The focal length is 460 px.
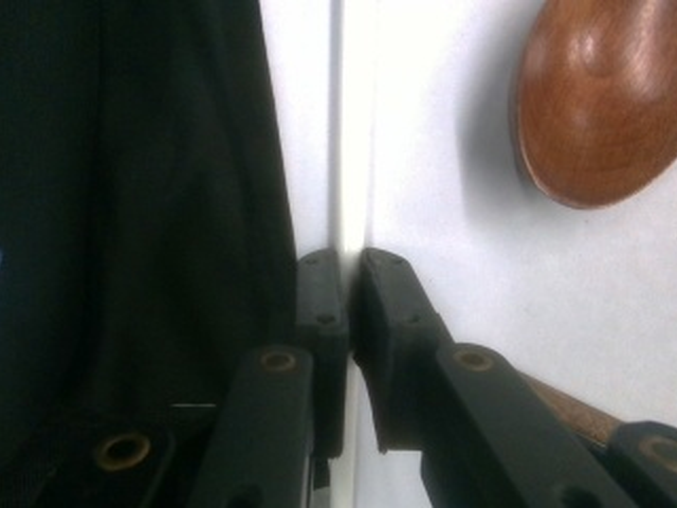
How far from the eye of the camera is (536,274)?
113mm

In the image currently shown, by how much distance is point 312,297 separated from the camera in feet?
0.262

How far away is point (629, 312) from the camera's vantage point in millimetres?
116

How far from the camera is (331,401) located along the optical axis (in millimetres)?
75

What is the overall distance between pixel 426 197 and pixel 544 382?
55 mm

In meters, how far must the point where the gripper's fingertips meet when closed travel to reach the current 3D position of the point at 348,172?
0.026

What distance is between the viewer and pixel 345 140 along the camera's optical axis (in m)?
0.104

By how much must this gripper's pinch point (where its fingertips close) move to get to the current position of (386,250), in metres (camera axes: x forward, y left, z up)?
(-0.012, -0.009, 0.007)

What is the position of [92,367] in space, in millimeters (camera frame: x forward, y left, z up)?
(157, 88, -40)

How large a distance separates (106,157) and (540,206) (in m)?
0.123

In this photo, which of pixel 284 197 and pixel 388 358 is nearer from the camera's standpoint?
pixel 388 358

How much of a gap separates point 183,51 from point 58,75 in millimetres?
36

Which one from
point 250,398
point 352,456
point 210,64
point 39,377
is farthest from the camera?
point 39,377

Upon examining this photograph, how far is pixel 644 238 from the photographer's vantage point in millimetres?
114

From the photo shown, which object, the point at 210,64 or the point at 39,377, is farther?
the point at 39,377

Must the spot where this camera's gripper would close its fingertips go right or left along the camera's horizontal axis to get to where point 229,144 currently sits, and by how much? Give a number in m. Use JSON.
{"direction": "left", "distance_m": 0.035}

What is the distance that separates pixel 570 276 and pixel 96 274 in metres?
0.138

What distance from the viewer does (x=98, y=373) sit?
6.28 inches

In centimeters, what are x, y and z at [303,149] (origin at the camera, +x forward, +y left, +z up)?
(10.4, 0.8, 2.4)

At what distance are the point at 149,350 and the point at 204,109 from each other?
87 mm

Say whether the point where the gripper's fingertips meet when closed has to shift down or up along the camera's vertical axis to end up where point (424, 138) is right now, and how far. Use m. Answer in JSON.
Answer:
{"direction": "up", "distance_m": 0.033}

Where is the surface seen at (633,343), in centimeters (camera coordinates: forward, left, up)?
(11.7, -7.2, -2.2)

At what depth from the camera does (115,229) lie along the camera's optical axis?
14.3cm

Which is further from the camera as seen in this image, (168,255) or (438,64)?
(168,255)

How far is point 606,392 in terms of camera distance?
118 mm

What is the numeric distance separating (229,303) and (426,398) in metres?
0.102

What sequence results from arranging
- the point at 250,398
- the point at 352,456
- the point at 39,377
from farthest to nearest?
the point at 39,377
the point at 352,456
the point at 250,398
